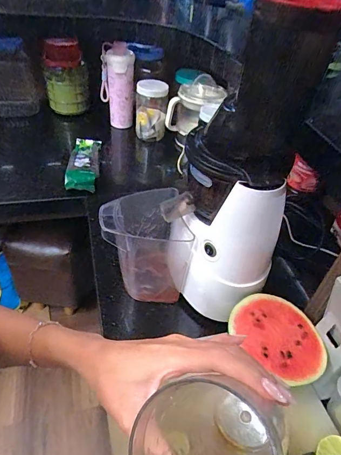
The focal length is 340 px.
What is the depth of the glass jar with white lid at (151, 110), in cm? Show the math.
Endpoints: (152, 79), (151, 141)
True size ~ 18.8 cm
Apparent size = sqrt((152 - 151)**2 + (141 - 79)**2) = 62 px
Depth = focal length * true size / apparent size = 340 * 18.8 / 62 = 103.1 cm
